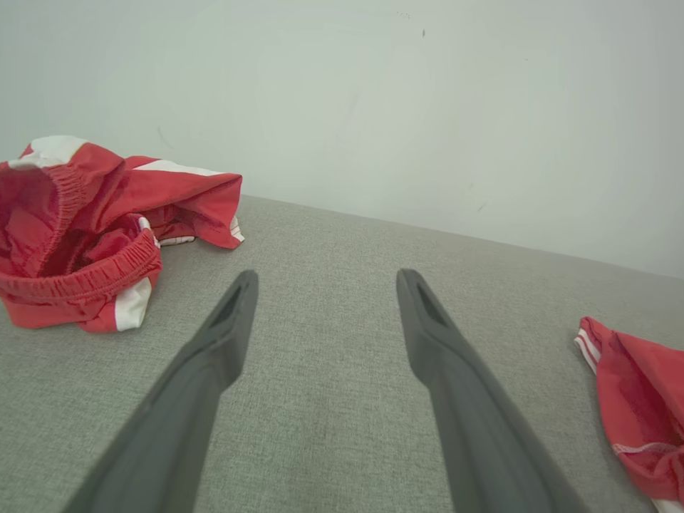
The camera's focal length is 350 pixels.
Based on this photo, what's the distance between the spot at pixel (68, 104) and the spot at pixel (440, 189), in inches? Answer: 26.2
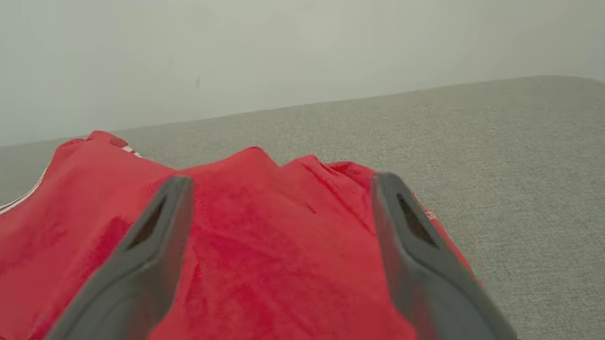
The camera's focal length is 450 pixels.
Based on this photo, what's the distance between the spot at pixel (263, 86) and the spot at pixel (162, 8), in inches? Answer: 6.8
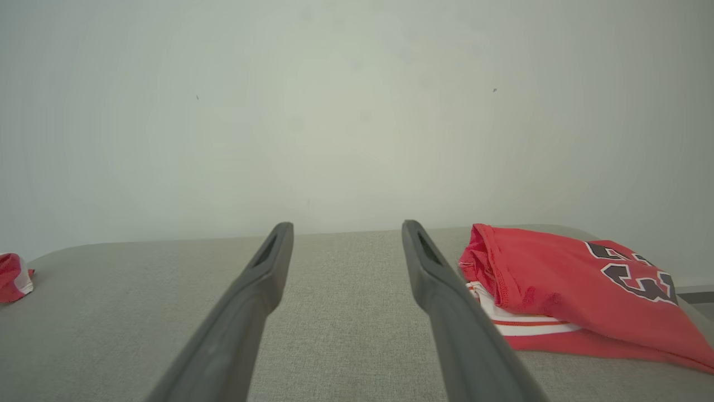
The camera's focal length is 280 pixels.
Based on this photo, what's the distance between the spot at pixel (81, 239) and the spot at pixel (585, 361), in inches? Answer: 42.1
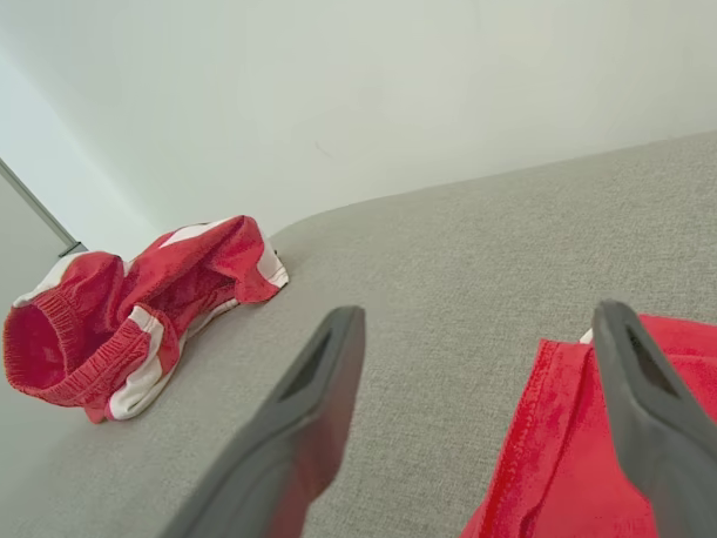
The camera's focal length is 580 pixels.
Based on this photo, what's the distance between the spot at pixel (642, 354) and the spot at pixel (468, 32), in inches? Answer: 22.7
